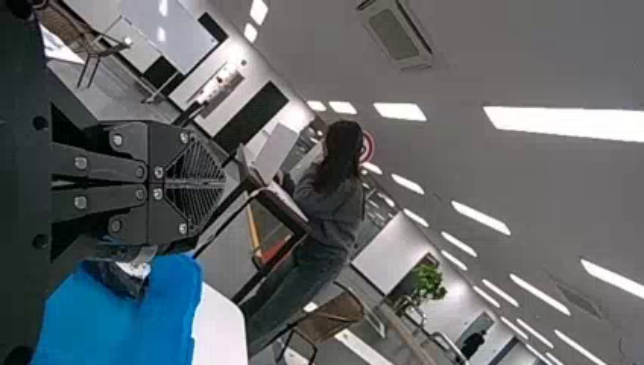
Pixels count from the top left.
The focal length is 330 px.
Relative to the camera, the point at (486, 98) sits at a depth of 2.93 metres.
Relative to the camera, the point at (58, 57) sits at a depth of 1.52 metres.
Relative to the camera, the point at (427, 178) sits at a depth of 6.10 metres.
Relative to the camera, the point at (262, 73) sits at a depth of 7.82 metres.
